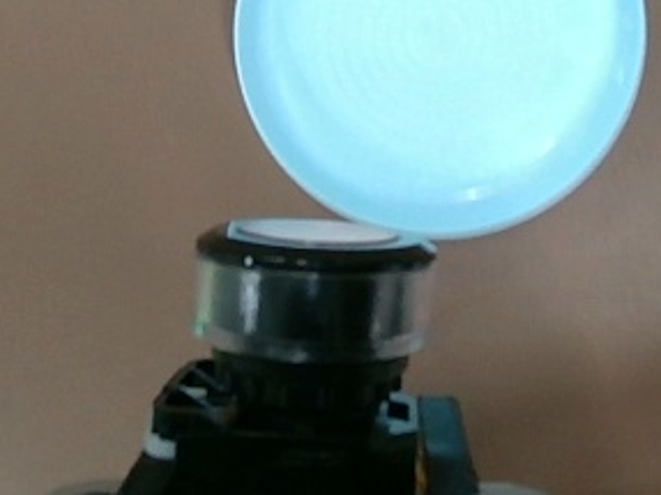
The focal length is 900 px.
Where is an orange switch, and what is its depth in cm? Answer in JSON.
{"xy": [309, 309], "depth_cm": 12.5}
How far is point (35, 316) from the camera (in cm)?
46.1
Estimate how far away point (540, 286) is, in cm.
45.2
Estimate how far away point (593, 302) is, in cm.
45.4
